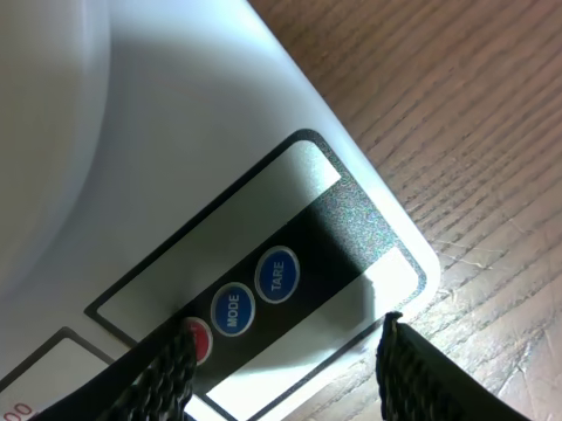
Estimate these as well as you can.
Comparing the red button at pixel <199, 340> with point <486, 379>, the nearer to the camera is the red button at pixel <199, 340>.
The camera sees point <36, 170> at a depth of 7 cm.
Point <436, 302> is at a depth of 12 cm.
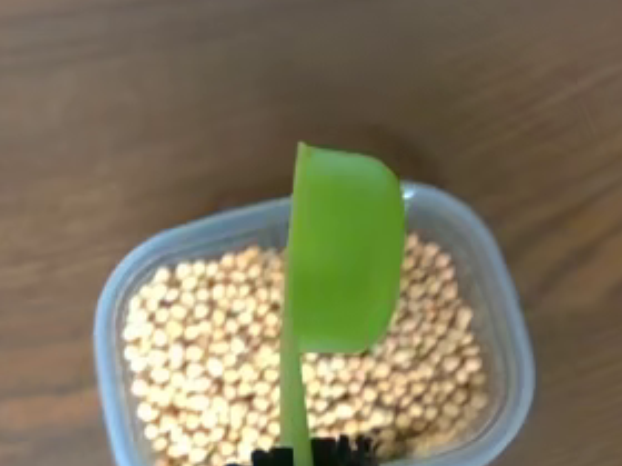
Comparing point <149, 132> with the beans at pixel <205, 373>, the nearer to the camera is the beans at pixel <205, 373>.
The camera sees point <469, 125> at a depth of 39 cm.
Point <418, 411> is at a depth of 29 cm.
